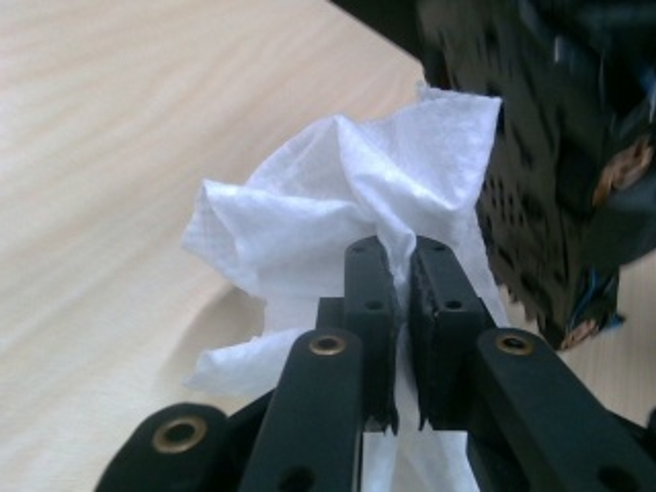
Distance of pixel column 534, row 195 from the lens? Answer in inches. 5.0 in.
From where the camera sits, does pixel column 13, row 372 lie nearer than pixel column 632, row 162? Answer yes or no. No.
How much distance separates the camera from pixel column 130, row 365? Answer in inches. 6.8 in.
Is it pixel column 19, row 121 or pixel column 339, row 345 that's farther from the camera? Pixel column 19, row 121.
